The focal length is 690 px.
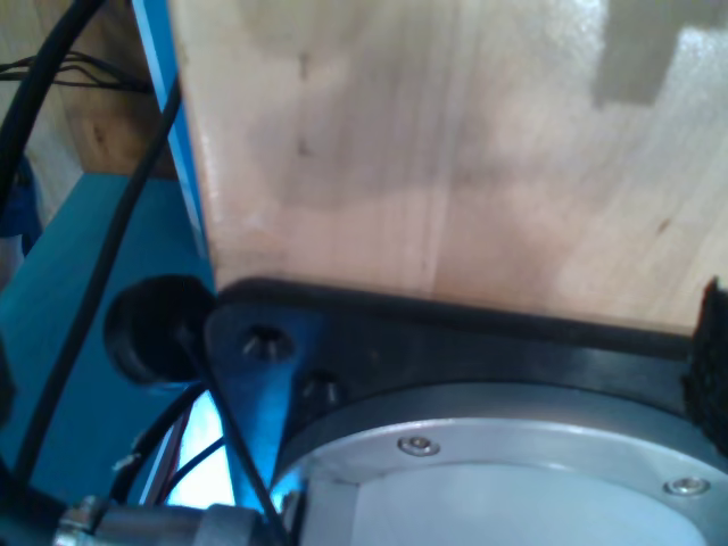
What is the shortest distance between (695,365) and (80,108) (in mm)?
1327

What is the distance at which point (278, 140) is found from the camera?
110mm

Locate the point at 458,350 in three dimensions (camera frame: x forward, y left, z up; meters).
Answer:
(0.133, -0.019, -0.014)

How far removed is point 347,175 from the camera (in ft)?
0.373

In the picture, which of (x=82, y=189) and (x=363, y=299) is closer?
(x=363, y=299)

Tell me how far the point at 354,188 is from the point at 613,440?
68 mm

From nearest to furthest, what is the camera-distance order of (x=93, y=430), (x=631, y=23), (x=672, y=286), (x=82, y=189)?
(x=631, y=23) → (x=672, y=286) → (x=93, y=430) → (x=82, y=189)

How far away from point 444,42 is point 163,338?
86 mm

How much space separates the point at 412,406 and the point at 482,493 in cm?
2.1

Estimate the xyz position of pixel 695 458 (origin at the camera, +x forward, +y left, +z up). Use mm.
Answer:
(132, -63, -34)

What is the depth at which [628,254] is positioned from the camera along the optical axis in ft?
0.387

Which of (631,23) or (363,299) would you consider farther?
(363,299)

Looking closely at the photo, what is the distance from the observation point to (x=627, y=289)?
0.124m

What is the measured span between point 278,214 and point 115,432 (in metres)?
0.918

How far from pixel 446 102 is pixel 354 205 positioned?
0.99 inches

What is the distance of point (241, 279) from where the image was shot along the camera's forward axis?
0.444 feet

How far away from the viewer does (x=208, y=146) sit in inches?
4.45

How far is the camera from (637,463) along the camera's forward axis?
136mm

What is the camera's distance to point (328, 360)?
14.1 centimetres

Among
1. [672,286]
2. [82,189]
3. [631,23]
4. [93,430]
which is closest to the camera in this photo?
[631,23]

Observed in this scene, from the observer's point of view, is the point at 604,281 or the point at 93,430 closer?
the point at 604,281

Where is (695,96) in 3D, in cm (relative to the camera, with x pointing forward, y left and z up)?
(9.6, -4.6, 2.5)

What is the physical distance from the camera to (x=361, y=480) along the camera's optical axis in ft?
0.495
